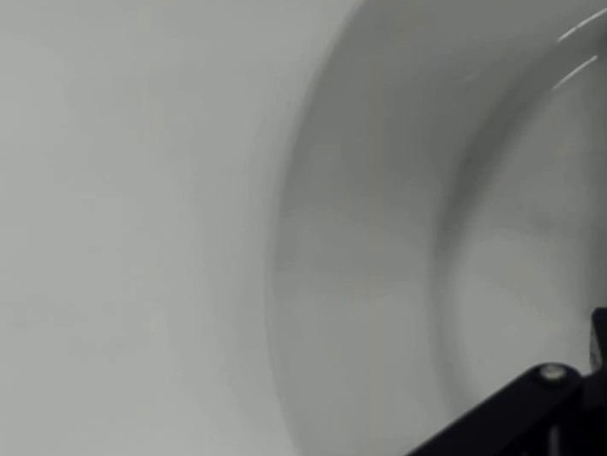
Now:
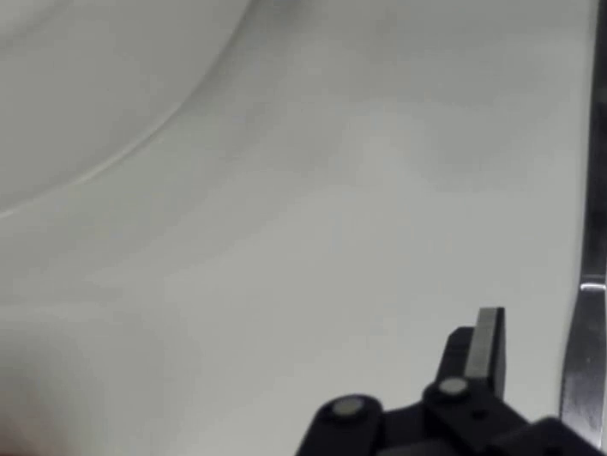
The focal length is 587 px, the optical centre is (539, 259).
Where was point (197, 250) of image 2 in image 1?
out of view
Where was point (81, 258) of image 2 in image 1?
out of view
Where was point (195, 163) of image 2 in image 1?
out of view
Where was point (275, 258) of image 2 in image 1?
out of view
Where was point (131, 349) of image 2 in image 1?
out of view
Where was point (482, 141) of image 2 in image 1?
out of view
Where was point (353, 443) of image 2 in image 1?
on the gripper
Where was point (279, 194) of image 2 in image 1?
out of view
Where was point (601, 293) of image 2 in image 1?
out of view
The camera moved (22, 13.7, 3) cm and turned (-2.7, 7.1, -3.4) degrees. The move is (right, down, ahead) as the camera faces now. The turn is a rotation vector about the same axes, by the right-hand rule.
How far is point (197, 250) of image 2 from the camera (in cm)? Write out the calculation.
In image 1: out of view, so can't triangulate
Depth ≈ 19.0 cm
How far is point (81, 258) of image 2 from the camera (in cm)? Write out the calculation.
In image 1: out of view, so can't triangulate
Depth ≈ 18.6 cm
